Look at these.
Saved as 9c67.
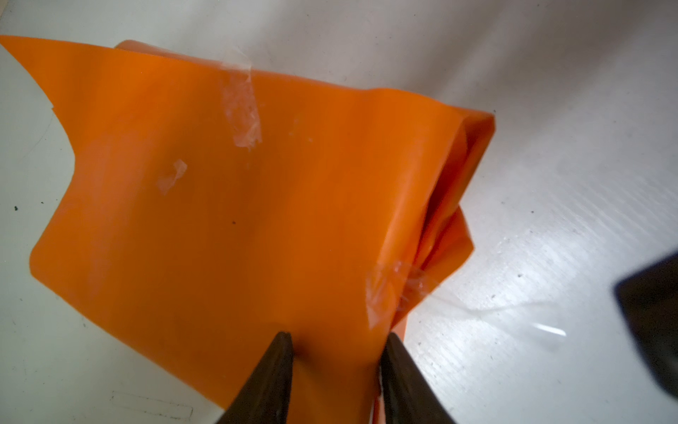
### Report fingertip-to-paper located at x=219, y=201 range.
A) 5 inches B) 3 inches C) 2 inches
B

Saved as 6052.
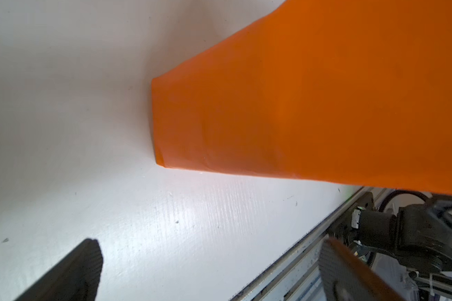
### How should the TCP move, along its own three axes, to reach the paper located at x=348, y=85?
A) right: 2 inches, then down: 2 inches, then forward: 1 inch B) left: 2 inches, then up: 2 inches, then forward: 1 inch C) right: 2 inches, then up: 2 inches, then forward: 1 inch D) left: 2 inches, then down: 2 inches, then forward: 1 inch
C

